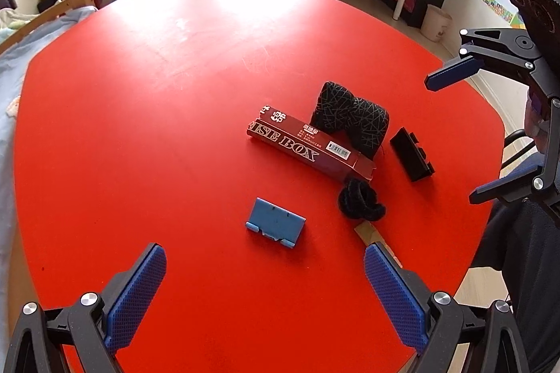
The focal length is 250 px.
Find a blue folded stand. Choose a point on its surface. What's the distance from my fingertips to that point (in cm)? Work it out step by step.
Where the fingertips would meet: pixel (265, 243), depth ≈ 13.1 cm
Blue folded stand: pixel (275, 224), depth ≈ 14.4 cm
Ahead = object depth - fingertip depth = 14.4 - 13.1 = 1.3 cm
Right of the fingertips ≈ 0.6 cm
Down from the fingertips ≈ -0.8 cm
Total distance = sqrt(ahead^2 + right^2 + down^2) = sqrt(1.3^2 + 0.6^2 + (-0.8)^2) = 1.6 cm
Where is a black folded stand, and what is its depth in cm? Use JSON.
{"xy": [411, 154], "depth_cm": 16.6}
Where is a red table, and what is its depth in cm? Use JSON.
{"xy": [182, 107], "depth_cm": 20.1}
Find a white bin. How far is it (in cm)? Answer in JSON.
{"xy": [437, 21], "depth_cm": 107.6}
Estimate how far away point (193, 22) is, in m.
0.282
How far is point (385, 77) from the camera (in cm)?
22.6
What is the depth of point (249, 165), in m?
0.174
